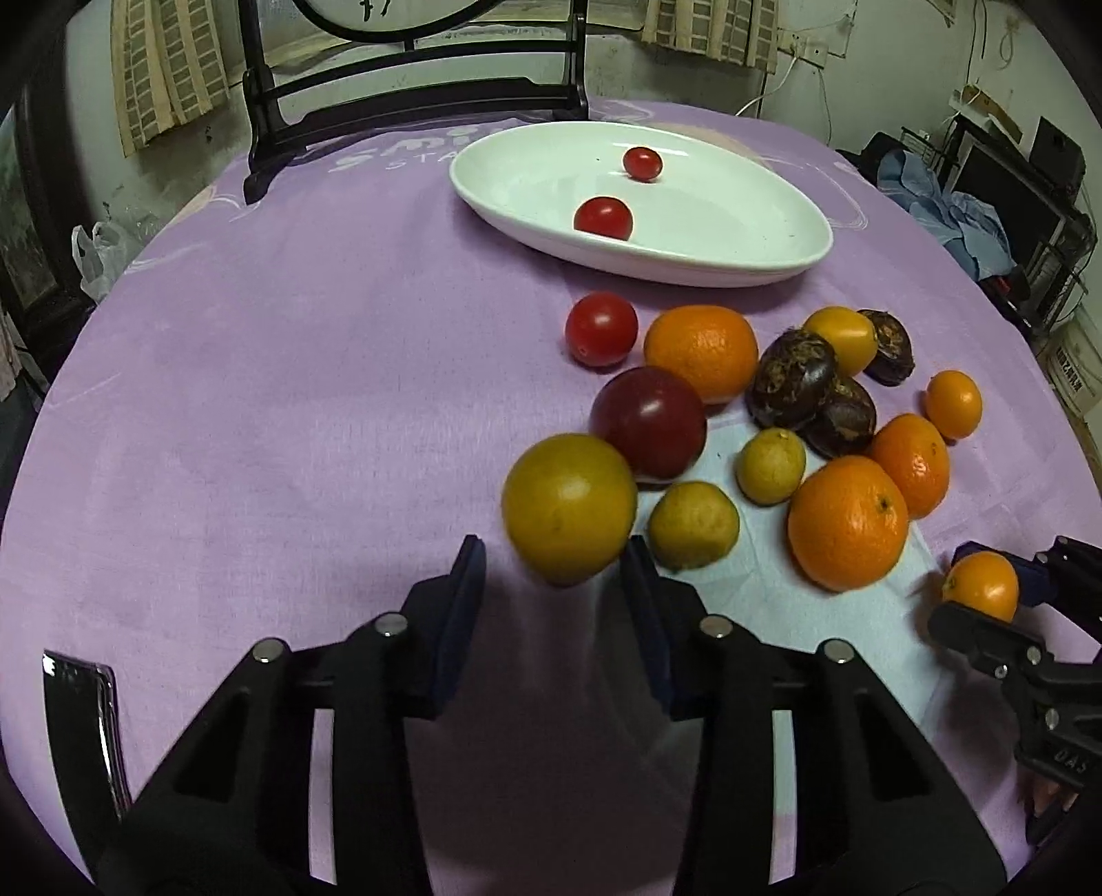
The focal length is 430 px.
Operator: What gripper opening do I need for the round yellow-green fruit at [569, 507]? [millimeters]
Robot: 37 millimeters
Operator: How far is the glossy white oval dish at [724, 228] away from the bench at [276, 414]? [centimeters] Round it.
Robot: 28 centimeters
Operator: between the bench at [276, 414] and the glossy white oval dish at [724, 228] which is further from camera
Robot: the glossy white oval dish
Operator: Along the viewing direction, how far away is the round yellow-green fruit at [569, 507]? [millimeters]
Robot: 102 millimeters
